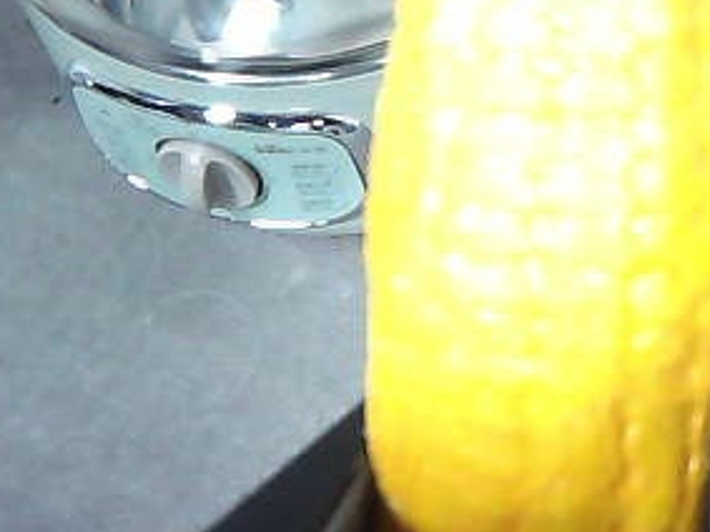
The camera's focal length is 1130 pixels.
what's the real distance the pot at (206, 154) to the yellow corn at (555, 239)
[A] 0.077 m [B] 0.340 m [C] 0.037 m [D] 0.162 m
B
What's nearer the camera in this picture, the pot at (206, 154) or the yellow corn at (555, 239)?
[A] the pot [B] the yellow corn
B
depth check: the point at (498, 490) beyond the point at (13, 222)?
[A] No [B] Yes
A
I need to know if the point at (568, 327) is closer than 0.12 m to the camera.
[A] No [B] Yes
B
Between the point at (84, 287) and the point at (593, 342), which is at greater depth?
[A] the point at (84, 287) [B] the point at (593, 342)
A
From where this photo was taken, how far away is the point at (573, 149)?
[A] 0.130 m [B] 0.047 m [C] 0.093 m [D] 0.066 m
C
